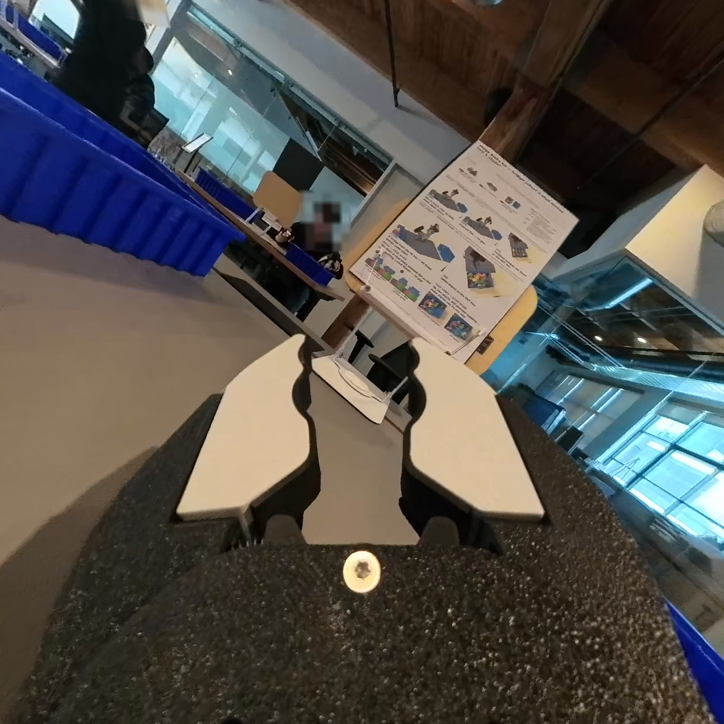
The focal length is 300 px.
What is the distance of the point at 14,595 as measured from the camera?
0.107 metres

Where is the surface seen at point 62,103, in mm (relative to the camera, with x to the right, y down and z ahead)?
(-434, -373, 439)

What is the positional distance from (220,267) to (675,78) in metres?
3.446

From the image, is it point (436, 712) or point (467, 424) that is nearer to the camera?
point (436, 712)

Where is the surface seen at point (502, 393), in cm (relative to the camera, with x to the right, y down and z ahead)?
(196.9, 43.6, 425.7)

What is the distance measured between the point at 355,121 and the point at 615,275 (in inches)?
137.79

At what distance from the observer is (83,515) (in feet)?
0.456

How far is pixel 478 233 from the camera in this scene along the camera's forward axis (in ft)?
1.979

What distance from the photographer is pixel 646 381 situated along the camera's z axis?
4.555 meters

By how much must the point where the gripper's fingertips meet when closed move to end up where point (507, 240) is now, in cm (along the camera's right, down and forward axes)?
(29.1, -23.3, 46.3)

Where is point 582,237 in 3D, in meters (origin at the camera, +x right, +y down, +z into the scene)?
(2.274, -1.288, 3.140)

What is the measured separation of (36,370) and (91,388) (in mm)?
28

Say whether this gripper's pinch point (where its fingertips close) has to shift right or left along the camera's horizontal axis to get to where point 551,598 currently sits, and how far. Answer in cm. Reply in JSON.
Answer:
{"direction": "right", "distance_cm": 2.9}

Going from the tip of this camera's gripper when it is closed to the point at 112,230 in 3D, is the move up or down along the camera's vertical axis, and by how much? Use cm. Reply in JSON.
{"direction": "up", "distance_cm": 14.7}

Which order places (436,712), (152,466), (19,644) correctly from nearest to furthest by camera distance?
(436,712) → (152,466) → (19,644)

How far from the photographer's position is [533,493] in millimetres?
64

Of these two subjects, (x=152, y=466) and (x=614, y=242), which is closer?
(x=152, y=466)

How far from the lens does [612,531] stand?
0.189 ft

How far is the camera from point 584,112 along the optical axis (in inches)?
110.44

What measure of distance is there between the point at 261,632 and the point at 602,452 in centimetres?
586.2

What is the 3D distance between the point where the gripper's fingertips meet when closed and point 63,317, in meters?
0.244

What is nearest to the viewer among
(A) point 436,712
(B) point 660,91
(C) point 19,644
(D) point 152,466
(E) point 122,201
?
(A) point 436,712

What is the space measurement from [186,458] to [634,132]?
11.626 feet

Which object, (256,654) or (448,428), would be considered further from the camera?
(448,428)

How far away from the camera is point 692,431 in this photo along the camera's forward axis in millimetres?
4352

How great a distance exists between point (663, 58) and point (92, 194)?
3.539m

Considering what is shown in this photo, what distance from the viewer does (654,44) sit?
6.803 feet
